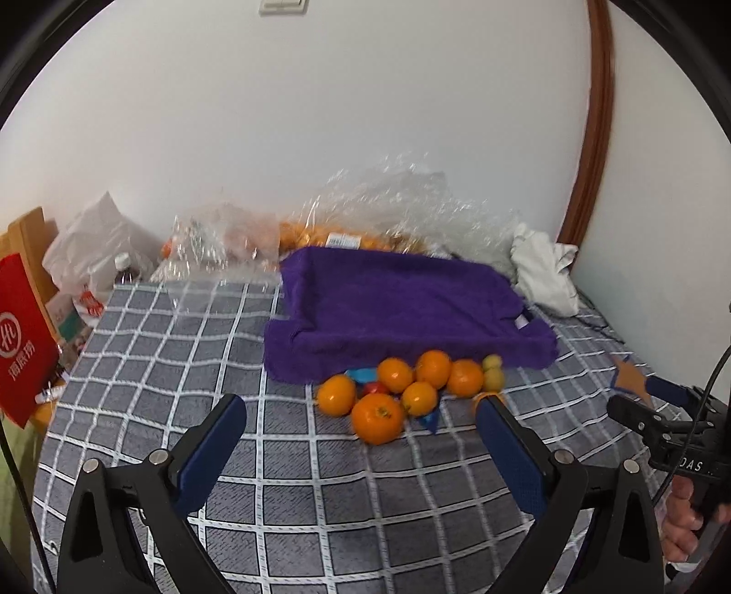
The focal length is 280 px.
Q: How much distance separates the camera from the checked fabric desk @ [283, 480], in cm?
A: 17.5 centimetres
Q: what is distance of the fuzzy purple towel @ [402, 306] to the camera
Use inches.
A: 14.8 inches
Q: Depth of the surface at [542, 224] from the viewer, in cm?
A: 62.3 centimetres
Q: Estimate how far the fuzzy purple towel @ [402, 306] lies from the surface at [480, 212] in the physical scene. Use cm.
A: 31.0 centimetres
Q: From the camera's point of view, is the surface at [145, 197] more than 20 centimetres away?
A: yes
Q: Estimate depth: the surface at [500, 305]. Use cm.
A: 40.6 centimetres
